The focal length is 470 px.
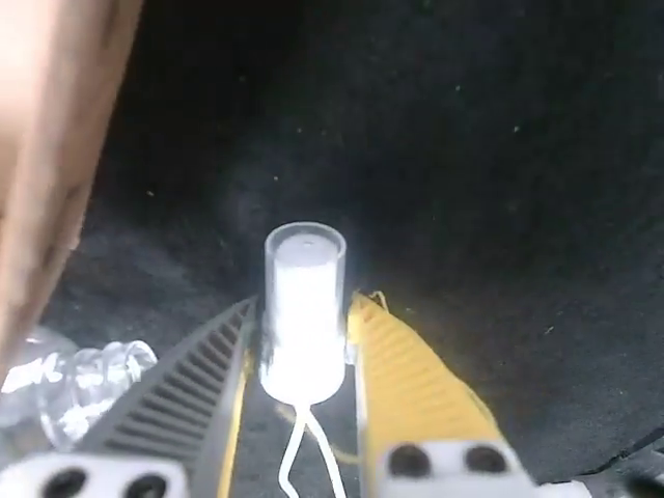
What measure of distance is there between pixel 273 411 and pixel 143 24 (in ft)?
0.406

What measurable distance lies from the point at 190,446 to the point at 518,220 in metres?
0.095

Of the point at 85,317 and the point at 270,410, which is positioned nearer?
the point at 85,317

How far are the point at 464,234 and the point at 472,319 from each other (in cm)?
3.2

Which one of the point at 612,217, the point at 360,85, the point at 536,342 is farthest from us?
the point at 536,342

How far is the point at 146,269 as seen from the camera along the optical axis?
0.405 feet

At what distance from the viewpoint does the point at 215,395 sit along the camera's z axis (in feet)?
0.320

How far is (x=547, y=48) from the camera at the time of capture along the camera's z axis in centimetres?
9.9

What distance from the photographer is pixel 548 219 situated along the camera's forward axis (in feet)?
0.407

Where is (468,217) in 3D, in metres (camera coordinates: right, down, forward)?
(0.038, -0.007, 0.122)

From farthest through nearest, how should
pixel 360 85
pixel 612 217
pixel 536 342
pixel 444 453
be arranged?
1. pixel 536 342
2. pixel 612 217
3. pixel 360 85
4. pixel 444 453

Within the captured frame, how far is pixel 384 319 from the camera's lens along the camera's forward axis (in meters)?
0.120

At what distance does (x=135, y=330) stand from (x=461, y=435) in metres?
0.094

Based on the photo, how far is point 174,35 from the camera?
9.2 cm

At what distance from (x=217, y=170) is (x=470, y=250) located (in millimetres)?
70

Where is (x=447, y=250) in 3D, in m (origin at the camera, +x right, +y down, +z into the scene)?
(0.034, 0.002, 0.128)

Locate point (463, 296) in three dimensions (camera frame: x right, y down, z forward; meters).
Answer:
(0.041, 0.015, 0.138)

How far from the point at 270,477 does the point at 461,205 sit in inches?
5.29

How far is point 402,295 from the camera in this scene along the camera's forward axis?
13.6 cm

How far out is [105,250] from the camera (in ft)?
0.391

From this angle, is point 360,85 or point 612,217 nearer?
point 360,85

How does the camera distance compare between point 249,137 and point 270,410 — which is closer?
point 249,137

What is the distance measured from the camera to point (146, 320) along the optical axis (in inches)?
5.27
